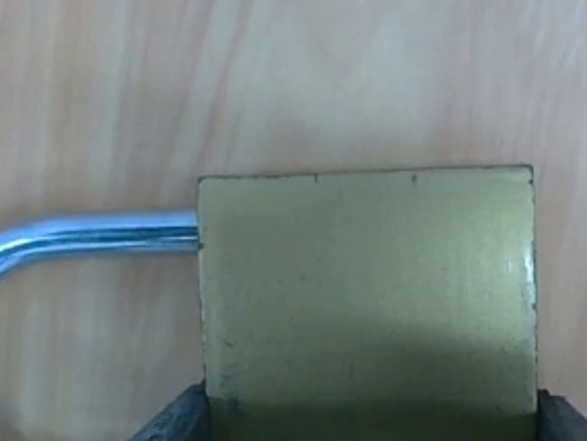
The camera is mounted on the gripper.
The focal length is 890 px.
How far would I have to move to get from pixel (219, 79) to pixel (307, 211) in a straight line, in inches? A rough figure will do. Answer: The distance is about 1 inch.
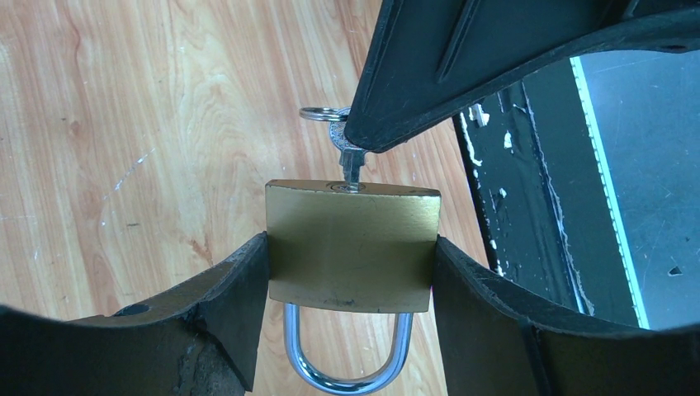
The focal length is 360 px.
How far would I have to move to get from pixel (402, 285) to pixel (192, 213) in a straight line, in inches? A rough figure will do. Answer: The distance is about 6 inches.
